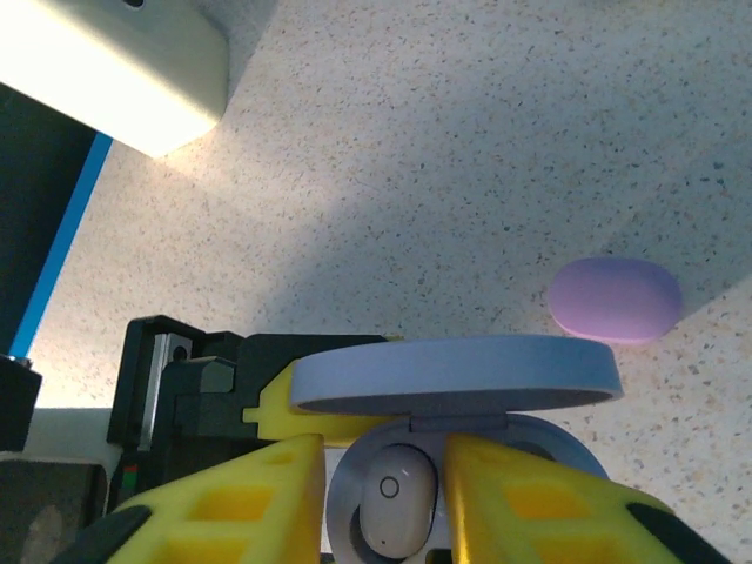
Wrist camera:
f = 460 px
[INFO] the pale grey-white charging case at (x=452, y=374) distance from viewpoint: 7cm
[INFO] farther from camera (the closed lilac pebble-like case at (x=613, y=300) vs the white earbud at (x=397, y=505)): The closed lilac pebble-like case
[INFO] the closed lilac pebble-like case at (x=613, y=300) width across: 4cm
